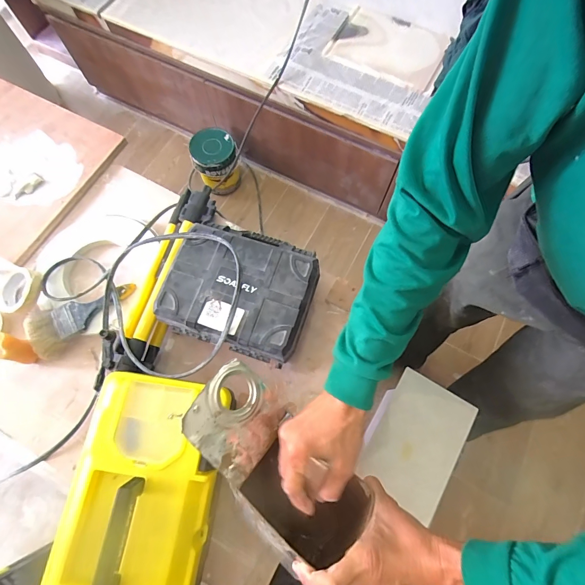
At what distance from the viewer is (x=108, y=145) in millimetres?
839

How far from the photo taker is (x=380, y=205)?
1282mm

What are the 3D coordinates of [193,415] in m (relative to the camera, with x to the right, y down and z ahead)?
(-0.104, 0.130, 0.355)

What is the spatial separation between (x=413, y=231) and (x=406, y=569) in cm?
34.0

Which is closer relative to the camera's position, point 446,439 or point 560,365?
point 560,365

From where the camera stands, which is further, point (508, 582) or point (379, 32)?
point (379, 32)

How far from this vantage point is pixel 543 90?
8.78 inches

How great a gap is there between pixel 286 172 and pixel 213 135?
0.341m

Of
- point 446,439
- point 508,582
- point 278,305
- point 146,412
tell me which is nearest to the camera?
point 508,582

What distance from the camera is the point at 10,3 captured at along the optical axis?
1328 millimetres

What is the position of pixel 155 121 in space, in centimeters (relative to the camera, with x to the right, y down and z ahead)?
(-61.8, -77.1, 151.3)

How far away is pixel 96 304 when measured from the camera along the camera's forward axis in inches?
27.46

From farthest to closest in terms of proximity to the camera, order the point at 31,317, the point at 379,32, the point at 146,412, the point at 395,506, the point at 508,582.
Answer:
1. the point at 379,32
2. the point at 31,317
3. the point at 146,412
4. the point at 395,506
5. the point at 508,582

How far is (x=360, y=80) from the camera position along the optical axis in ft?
3.393

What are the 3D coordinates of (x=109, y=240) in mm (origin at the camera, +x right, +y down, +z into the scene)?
(-418, -119, 768)

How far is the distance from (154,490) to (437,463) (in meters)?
0.659

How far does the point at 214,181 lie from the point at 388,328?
1190 millimetres

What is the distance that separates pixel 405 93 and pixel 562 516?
1.419 metres

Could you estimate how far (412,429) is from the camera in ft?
2.790

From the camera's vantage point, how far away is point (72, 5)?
1101 millimetres

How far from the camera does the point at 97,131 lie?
850 millimetres

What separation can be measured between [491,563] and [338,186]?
115.1 cm

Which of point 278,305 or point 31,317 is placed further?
point 31,317
